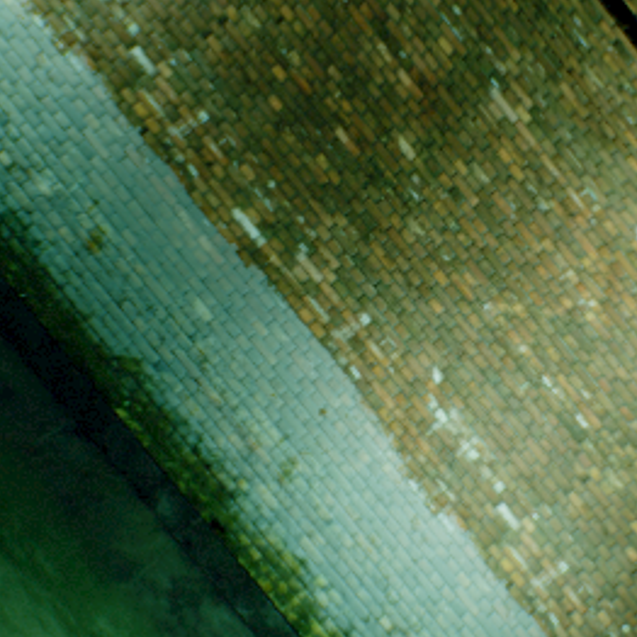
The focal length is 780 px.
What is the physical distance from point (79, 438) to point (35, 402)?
429mm

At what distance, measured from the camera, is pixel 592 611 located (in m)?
6.70

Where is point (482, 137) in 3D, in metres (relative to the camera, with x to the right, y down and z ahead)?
(1.33, -1.44, 6.02)

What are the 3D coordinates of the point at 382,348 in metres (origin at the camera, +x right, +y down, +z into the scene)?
(0.60, 0.26, 6.75)

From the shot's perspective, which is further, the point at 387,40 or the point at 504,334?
the point at 504,334

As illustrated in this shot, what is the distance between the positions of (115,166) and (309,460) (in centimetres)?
296

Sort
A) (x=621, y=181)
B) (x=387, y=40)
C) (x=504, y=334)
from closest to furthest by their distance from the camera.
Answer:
(x=621, y=181)
(x=387, y=40)
(x=504, y=334)

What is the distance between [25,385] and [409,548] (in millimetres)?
3377

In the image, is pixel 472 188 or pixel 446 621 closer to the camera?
pixel 472 188

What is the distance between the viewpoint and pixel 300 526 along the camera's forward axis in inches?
265

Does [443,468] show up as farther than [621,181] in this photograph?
Yes

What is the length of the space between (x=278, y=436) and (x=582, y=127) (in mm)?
3533

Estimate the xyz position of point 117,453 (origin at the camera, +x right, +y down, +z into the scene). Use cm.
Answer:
(-156, 109, 664)

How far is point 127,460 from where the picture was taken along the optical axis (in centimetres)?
664

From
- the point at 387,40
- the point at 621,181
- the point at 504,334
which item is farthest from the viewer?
the point at 504,334

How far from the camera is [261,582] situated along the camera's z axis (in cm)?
673

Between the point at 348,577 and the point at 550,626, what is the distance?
1.85 meters

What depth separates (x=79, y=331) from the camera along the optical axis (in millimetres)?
6772

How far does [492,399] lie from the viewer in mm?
6669

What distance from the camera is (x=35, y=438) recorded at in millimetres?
6184

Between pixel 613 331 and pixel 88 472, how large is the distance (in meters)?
4.29

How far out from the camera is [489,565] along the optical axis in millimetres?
6728

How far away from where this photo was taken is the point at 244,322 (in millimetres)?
6779
